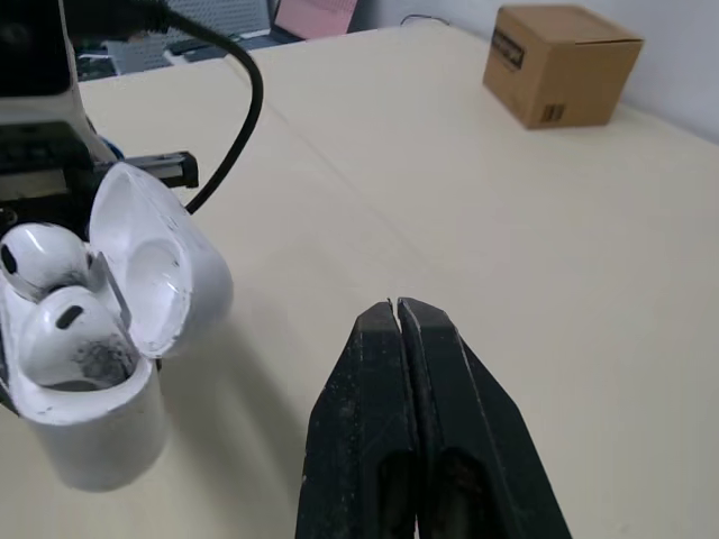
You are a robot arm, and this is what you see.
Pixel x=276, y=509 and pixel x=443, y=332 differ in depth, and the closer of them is pixel x=443, y=332.
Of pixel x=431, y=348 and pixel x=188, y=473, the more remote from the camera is pixel x=188, y=473.
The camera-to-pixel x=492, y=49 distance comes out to 528 mm.
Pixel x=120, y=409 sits 72 mm from the camera.
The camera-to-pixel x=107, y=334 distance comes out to 75 mm.
